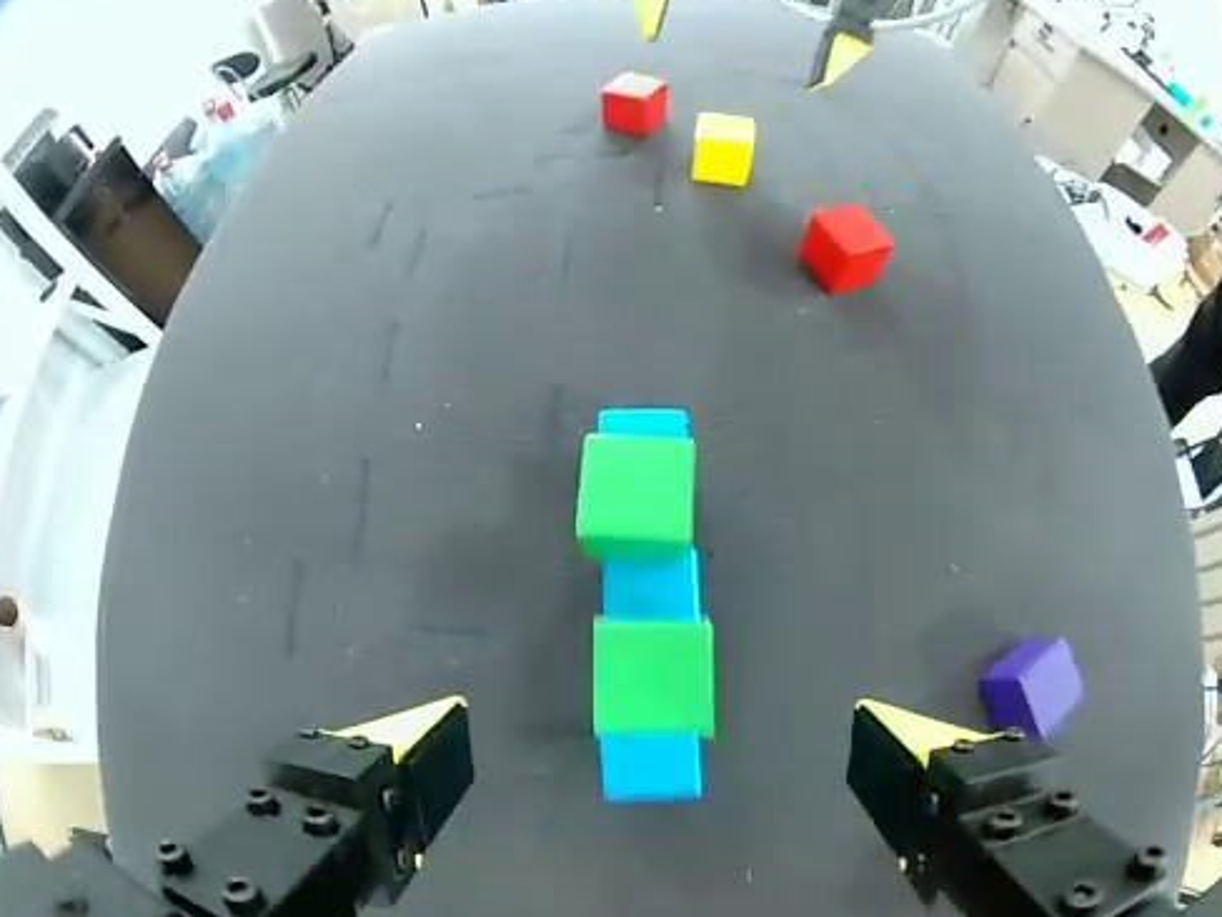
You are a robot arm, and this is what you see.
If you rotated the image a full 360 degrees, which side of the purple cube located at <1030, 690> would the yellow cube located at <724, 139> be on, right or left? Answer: left
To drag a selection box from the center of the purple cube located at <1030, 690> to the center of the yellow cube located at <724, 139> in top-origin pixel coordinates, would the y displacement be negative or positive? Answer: negative
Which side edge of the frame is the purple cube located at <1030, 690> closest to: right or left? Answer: right
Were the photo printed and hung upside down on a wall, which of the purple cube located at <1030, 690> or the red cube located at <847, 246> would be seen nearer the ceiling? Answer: the purple cube
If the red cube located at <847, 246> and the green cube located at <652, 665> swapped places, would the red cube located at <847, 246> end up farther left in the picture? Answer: yes
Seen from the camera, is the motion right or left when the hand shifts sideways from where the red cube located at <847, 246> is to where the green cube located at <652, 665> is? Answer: left
